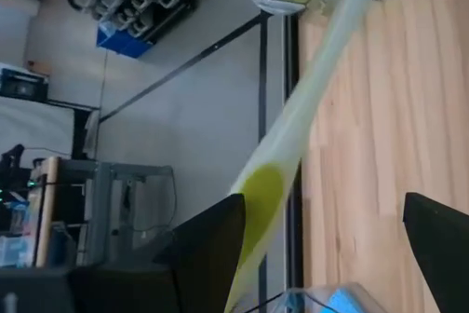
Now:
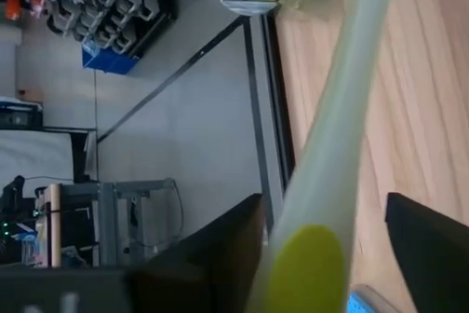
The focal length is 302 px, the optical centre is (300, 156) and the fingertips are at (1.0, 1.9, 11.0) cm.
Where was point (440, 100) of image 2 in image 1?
[447, 113]
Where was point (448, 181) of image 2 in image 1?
[446, 191]
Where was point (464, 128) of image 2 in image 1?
[467, 142]
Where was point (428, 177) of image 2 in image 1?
[427, 186]
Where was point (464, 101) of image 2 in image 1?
out of view
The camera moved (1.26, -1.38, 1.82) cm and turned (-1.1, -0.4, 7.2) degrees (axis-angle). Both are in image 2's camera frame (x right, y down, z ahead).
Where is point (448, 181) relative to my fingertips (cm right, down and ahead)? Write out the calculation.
In image 1: (446, 191)
Lens distortion: small
Corrected for the turn = (446, 191) rotated by (1.1, 0.4, -7.2) degrees = (451, 167)
Parallax in y = 167 - 181 = -14 px
Pixels from centre = 167 - 156 = 11 px
Depth = (focal length * move down - pixels from centre * move ahead) / parallax = (302 * (-1.38) - 11 * 1.82) / (-14) = (-416.76 - 20.02) / (-14) = -436.78 / (-14) = 31.2 cm
Right of the camera = (x - centre x) * depth / focal length = (448 - 300) * 31.2 / 302 = 15.3 cm
Down from the camera = (y - centre y) * depth / focal length = (181 - 156) * 31.2 / 302 = 2.6 cm
From the fingertips = (right, down, depth) - fingertips = (15.3, 2.6, 31.2) - (1.0, 1.9, 11.0) = (14.3, 0.7, 20.2) cm
Would the fingertips close on that exact spot? no
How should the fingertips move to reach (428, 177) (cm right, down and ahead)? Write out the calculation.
In image 1: (427, 186)
Lens distortion: small
Corrected for the turn = (427, 186) rotated by (1.1, 0.4, -7.2) degrees = (432, 164)
Parallax in y = 164 - 177 = -13 px
Pixels from centre = 164 - 156 = 8 px
Depth = (focal length * move down - pixels from centre * move ahead) / parallax = (302 * (-1.38) - 8 * 1.82) / (-13) = (-416.76 - 14.56) / (-13) = -431.32 / (-13) = 33.2 cm
Right of the camera = (x - centre x) * depth / focal length = (428 - 300) * 33.2 / 302 = 14.1 cm
Down from the camera = (y - centre y) * depth / focal length = (177 - 156) * 33.2 / 302 = 2.3 cm
From the fingertips = (right, down, depth) - fingertips = (14.1, 2.3, 33.2) - (1.0, 1.9, 11.0) = (13.1, 0.4, 22.2) cm
Would the fingertips close on that exact spot? no
